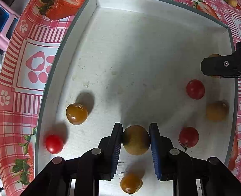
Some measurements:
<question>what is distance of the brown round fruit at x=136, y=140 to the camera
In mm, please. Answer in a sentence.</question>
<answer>The depth of the brown round fruit at x=136, y=140 is 111 millimeters.</answer>
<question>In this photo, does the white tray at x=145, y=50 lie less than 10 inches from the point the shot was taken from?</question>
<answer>Yes</answer>
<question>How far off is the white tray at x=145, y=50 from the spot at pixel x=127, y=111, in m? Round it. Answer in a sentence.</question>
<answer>A straight line from the spot at pixel x=127, y=111 to the white tray at x=145, y=50 would be 0.08 meters long.</answer>
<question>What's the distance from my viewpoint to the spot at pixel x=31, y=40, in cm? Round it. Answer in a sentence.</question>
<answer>The spot at pixel x=31, y=40 sits 14 centimeters from the camera.</answer>
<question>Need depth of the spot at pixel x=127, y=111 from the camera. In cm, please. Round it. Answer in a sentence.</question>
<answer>The distance from the camera to the spot at pixel x=127, y=111 is 14 centimeters.</answer>
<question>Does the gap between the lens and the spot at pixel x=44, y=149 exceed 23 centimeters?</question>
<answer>No</answer>
